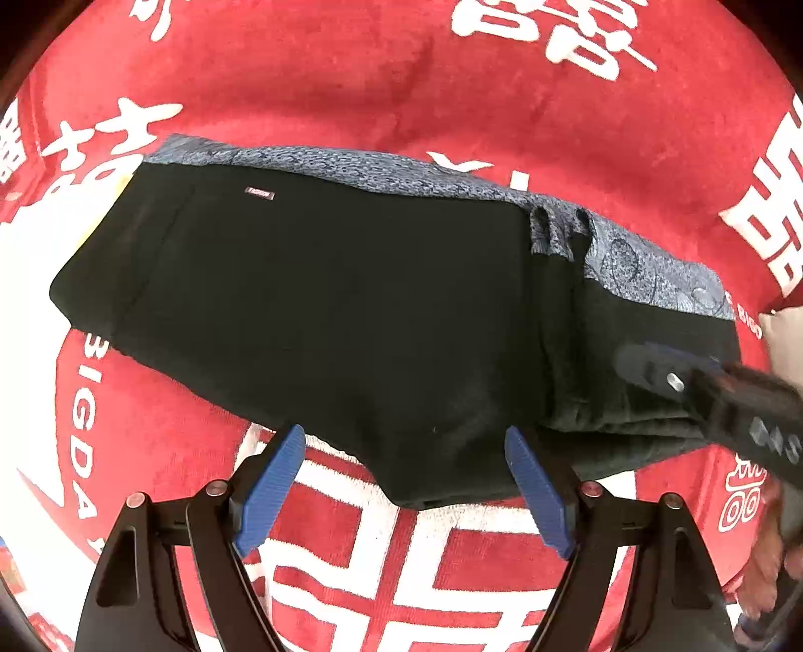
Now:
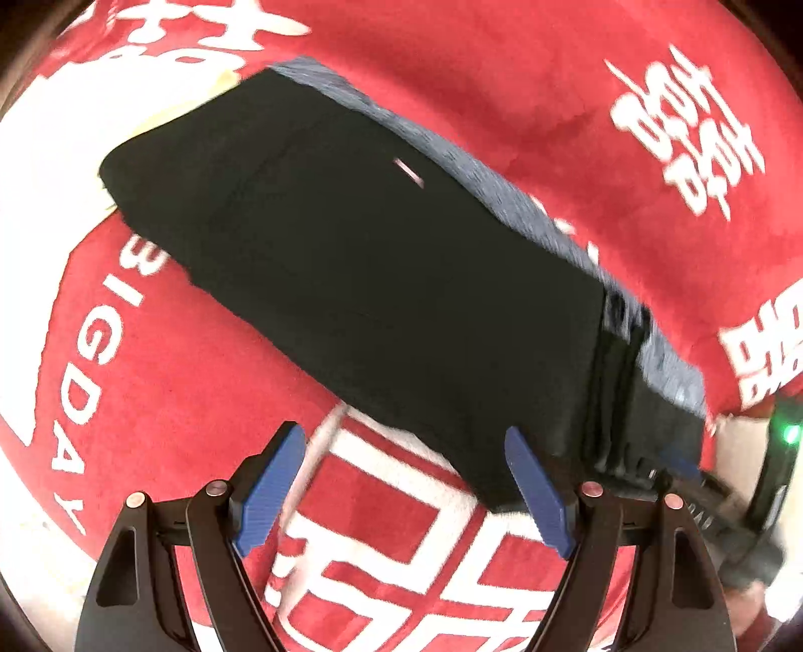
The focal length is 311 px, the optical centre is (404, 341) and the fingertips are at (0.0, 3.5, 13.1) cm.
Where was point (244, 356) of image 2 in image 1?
[174, 405]
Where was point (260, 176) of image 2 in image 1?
[161, 252]
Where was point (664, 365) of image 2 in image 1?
[644, 273]
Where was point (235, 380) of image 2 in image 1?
[172, 425]
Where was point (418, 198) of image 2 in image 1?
[283, 210]
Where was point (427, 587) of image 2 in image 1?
[375, 592]
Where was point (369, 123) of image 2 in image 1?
[223, 168]
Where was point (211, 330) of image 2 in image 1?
[148, 388]
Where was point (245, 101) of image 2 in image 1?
[135, 195]
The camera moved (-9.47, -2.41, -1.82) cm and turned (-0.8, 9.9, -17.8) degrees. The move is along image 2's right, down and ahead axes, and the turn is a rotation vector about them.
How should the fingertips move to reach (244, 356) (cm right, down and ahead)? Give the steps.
Same point in image 1: (174, 405)
Lens distortion: too large to triangulate
Estimated depth ≈ 14.4 cm
Right of the camera ≈ -8.2 cm
Down from the camera ≈ 0.8 cm
From the fingertips = (right, down, depth) - fingertips = (-8.2, 0.8, 14.4) - (0.0, 3.5, 13.1) = (-8.2, -2.7, 1.3) cm
Between the fingers? no
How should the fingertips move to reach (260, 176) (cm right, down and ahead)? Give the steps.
Same point in image 1: (161, 252)
Lens distortion: too large to triangulate
Estimated depth ≈ 14.0 cm
Right of the camera ≈ -7.9 cm
Down from the camera ≈ -9.1 cm
From the fingertips = (right, down, depth) - fingertips = (-7.9, -9.1, 14.0) - (0.0, 3.5, 13.1) = (-7.9, -12.6, 0.9) cm
Between the fingers? no
